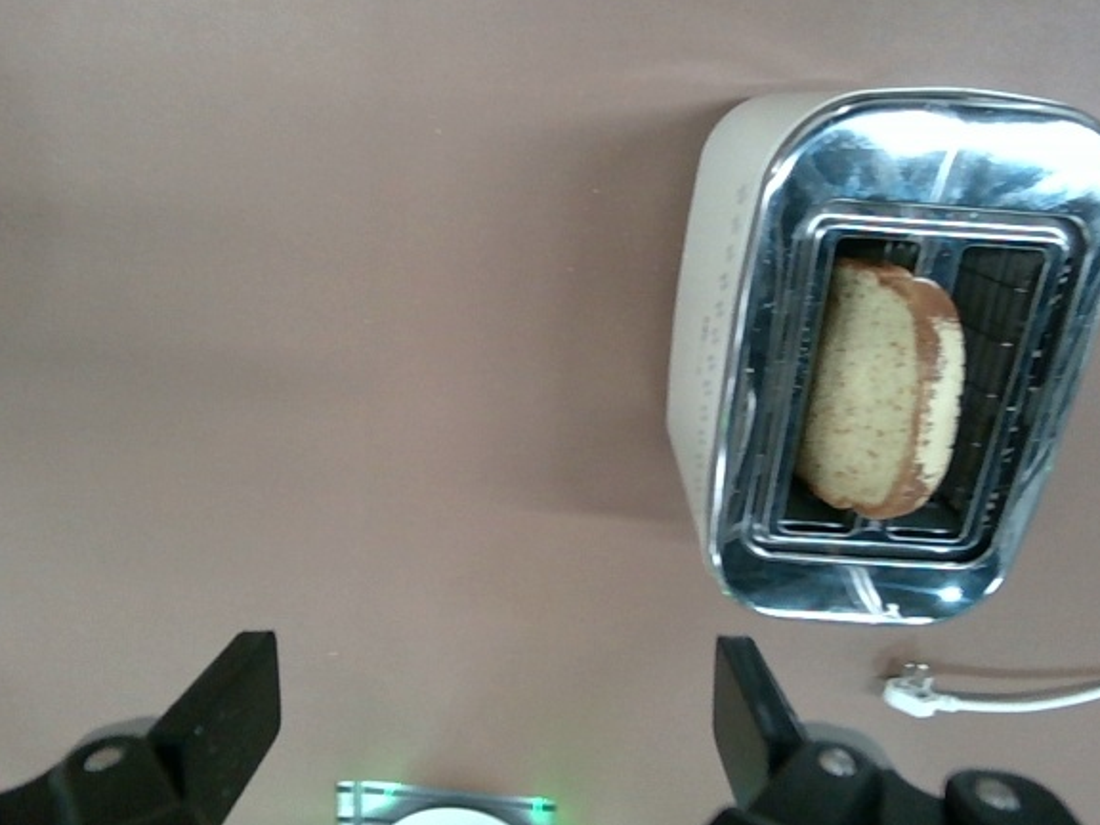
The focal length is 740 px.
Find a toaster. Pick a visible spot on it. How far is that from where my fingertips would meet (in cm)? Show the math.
Where the fingertips would meet: at (504, 652), depth ≈ 16.4 cm
Toaster: at (992, 193), depth ≈ 28.9 cm
Forward = object depth - fingertip depth = 28.9 - 16.4 = 12.5 cm
Right of the fingertips ≈ 18.4 cm
Down from the fingertips ≈ -13.4 cm
Straight-line distance = √(forward² + right² + down²) = √(12.5² + 18.4² + (-13.4)²) = 26.0 cm
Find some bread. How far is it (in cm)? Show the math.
Pixel: (881, 419)
Opposite edges: (863, 514), (907, 272)
Size in the image = √((907 - 863)² + (514 - 272)²) = 246 px
True size ≈ 10.2 cm
Distance from the camera = focal length × true size / size in the image = 740 × 10.2 / 246 = 30.7 cm
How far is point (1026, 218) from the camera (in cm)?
29.3
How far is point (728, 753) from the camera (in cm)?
13.4
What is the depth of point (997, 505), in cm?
34.3
